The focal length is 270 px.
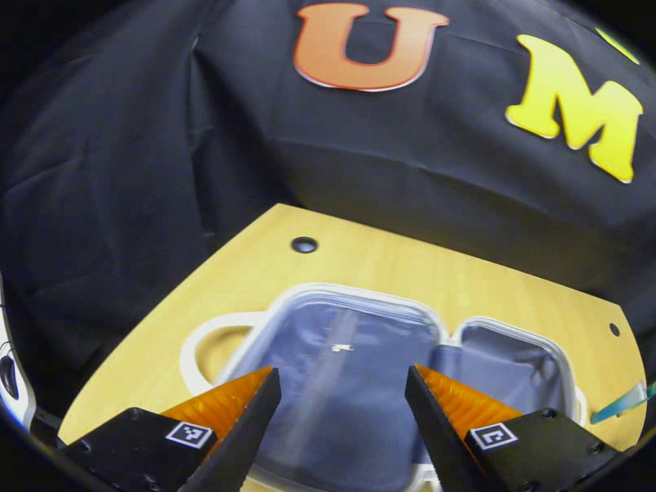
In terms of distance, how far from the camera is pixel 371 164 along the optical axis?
1.564 ft

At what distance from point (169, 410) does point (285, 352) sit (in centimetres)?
16.7

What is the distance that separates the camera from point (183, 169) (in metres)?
0.52

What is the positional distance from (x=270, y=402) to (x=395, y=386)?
14.9cm

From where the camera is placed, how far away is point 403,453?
0.473 feet

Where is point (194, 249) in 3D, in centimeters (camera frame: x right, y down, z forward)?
(-35.0, 0.5, 61.6)

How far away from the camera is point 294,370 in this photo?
21.9 cm

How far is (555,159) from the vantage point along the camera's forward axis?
0.32m

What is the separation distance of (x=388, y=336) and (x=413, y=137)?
1.267 ft

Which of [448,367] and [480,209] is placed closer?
[448,367]

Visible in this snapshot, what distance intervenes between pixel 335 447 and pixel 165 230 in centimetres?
61.4

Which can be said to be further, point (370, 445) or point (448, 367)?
point (448, 367)

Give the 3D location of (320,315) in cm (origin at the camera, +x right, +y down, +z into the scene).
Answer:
(-0.9, 8.7, 27.6)

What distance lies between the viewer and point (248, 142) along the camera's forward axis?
1.714 feet

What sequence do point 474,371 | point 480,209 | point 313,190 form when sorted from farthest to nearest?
point 313,190
point 480,209
point 474,371

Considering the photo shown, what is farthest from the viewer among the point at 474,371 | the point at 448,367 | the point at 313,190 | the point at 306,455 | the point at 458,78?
the point at 313,190

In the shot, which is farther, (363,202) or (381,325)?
(363,202)

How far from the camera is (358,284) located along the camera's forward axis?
39.4cm

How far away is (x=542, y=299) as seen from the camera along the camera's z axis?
16.50 inches

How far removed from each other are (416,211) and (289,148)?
302 mm

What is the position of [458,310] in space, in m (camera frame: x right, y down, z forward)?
(0.214, 0.119, 0.374)

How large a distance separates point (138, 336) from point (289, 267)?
259 mm

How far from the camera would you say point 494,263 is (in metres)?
0.51
